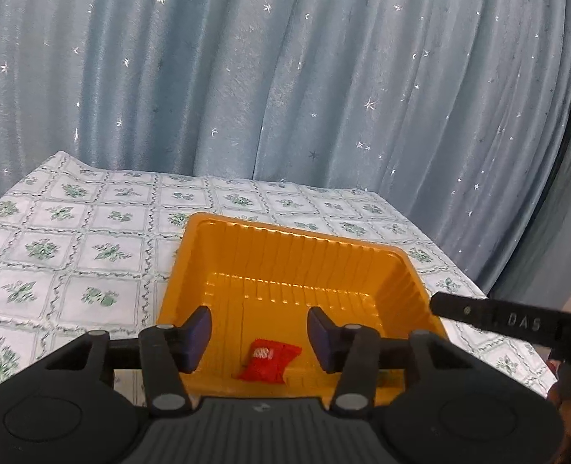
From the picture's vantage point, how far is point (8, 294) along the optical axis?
23.2 centimetres

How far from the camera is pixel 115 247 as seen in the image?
0.36 m

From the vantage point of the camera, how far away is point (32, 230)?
0.33 metres

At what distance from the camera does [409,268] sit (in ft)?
1.20

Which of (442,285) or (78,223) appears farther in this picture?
(442,285)

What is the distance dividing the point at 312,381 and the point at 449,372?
22.7 centimetres

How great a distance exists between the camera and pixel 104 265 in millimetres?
324

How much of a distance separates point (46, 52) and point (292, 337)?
66.3 centimetres

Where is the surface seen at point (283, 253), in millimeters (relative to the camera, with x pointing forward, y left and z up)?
(366, 2, -25)

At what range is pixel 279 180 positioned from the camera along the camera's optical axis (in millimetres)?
742

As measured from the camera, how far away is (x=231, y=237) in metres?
0.35

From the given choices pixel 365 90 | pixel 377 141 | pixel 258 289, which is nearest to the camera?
pixel 258 289

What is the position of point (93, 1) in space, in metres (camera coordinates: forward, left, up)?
(0.380, 0.348, 0.439)

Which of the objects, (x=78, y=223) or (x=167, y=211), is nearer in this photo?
(x=78, y=223)

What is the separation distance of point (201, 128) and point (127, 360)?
58.5cm

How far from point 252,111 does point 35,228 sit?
0.46 metres

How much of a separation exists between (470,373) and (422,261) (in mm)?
503

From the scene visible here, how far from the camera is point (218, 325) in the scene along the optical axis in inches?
11.93

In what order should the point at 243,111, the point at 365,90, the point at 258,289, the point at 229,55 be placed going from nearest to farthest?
1. the point at 258,289
2. the point at 229,55
3. the point at 243,111
4. the point at 365,90

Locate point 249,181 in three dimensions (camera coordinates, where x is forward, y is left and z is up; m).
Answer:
(0.652, 0.075, 0.107)

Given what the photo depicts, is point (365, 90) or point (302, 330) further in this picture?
point (365, 90)

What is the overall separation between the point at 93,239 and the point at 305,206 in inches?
15.13

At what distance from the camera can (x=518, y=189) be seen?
1.03 metres
